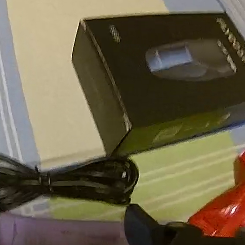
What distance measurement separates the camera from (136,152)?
21.0cm

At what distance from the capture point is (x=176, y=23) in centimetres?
21.5

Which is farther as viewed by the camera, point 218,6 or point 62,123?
point 218,6

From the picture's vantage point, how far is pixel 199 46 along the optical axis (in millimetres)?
212

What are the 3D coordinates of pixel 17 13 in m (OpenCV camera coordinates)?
(-0.080, -0.086, 0.236)

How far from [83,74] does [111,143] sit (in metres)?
0.051

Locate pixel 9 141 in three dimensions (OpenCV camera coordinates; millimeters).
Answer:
(-68, 11, 188)

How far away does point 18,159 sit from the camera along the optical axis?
18.5 centimetres

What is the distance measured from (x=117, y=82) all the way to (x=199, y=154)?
89 mm

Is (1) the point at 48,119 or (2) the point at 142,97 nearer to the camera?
(2) the point at 142,97

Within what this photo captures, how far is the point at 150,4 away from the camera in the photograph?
0.288m

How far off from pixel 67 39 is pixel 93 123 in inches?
2.82

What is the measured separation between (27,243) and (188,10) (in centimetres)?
25.6

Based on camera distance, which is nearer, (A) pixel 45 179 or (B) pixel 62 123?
(A) pixel 45 179

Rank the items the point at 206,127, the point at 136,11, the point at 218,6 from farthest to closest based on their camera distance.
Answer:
the point at 218,6 → the point at 136,11 → the point at 206,127

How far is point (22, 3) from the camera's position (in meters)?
0.243

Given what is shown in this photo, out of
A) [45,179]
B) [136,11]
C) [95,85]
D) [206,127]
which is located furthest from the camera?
[136,11]

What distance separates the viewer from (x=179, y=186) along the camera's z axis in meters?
0.212

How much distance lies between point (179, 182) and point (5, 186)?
0.369ft

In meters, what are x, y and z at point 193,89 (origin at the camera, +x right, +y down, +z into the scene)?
(0.043, -0.020, 0.193)

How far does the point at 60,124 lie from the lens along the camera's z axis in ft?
0.670

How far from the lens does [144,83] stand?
0.182 metres

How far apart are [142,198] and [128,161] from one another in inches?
1.22
